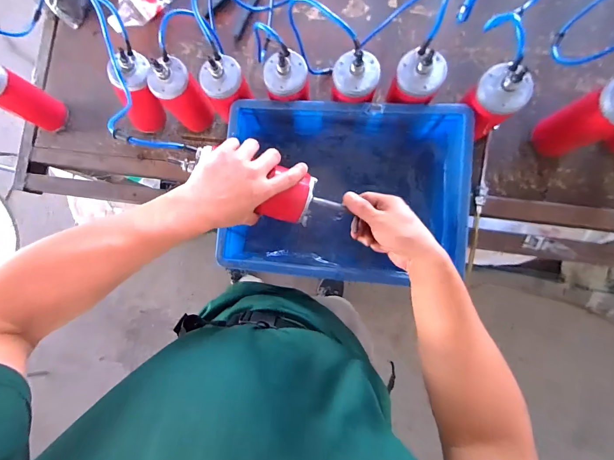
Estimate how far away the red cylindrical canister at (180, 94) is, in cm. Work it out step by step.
Edge pixels: (152, 59), (200, 132)
Physical size ≈ 17.7 cm
Apparent size = √((200 − 152)² + (132 − 59)²) = 87 px
Focal length ≈ 320 px
Distance = focal length × physical size / apparent size = 320 × 17.7 / 87 = 65.1 cm
